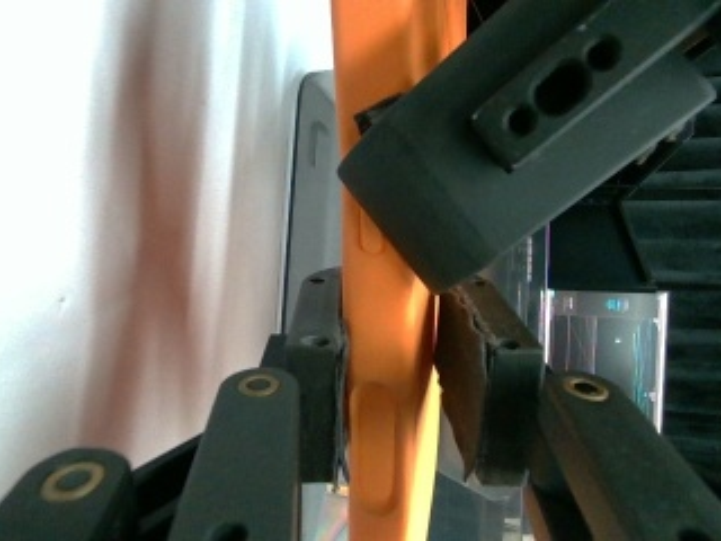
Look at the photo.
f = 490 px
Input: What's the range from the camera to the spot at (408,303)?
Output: 6.8 centimeters
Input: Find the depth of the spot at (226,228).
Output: 15.7 centimeters
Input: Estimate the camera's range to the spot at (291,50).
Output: 19.9 centimeters
